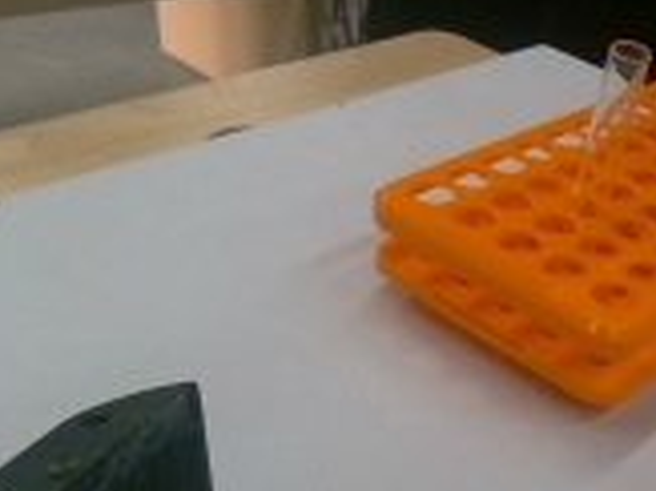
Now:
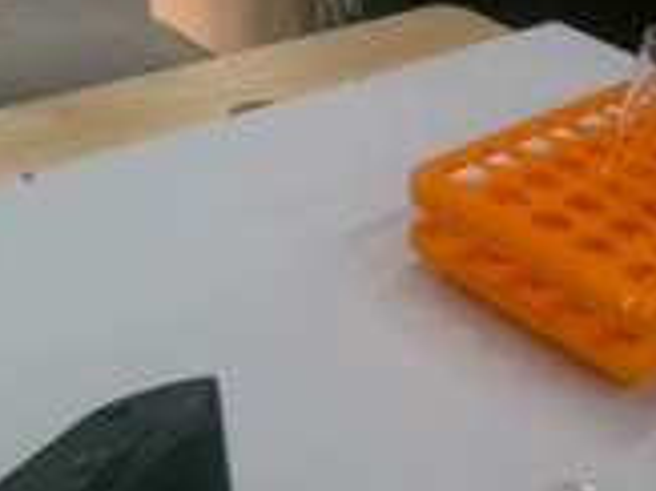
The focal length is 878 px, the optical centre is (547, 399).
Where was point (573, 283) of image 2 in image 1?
[538, 305]
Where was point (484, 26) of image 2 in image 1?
[472, 50]
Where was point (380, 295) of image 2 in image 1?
[346, 320]
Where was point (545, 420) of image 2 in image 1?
[511, 447]
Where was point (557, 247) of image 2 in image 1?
[523, 269]
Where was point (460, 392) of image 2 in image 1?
[424, 418]
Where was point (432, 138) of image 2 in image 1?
[410, 161]
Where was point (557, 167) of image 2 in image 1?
[527, 187]
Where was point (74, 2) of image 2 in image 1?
[85, 36]
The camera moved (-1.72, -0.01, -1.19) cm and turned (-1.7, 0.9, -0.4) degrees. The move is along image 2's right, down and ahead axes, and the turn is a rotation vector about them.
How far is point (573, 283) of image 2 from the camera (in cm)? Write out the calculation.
Match in image 1: (538, 305)
Lens distortion: small
With the camera's turn undone = (538, 305) rotated by (1.7, -0.9, 0.4) degrees = (525, 278)
Shift in x = 525 - 573 = -48 px
Pixels from centre = 525 - 547 = -22 px
Depth = (focal length * move right - pixels from centre * move ahead) / shift = (878 * (-1.72) - (-22) * (-1.19)) / (-48) = (-1510.16 - 26.18) / (-48) = -1536.34 / (-48) = 32.0 cm
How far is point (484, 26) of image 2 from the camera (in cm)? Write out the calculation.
Match in image 1: (472, 50)
Lens distortion: small
With the camera's turn undone = (472, 50) rotated by (1.7, -0.9, 0.4) degrees = (460, 18)
Shift in x = 460 - 484 = -24 px
Pixels from centre = 460 - 547 = -87 px
Depth = (focal length * move right - pixels from centre * move ahead) / shift = (878 * (-1.72) - (-87) * (-1.19)) / (-24) = (-1510.16 - 103.53) / (-24) = -1613.69 / (-24) = 67.2 cm
